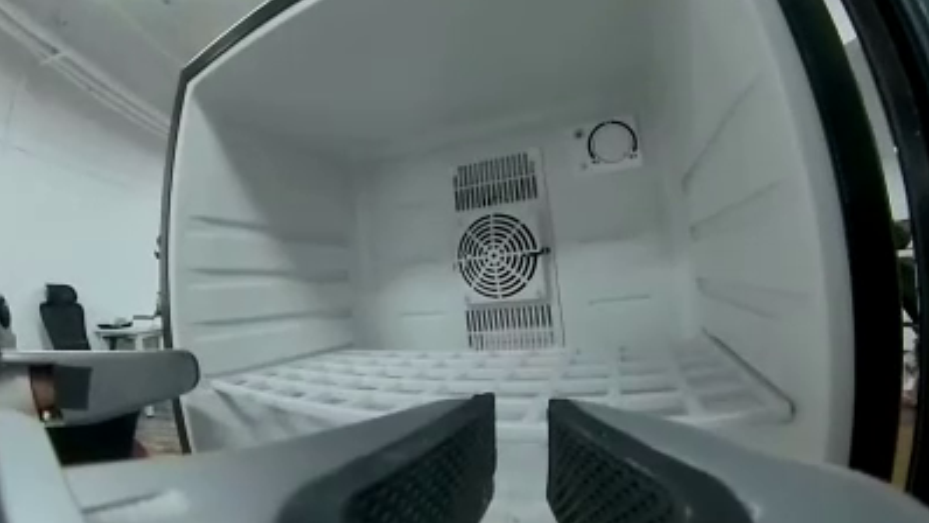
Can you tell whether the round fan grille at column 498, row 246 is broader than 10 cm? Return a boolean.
false
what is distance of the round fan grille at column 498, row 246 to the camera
It's 34.0 cm away.
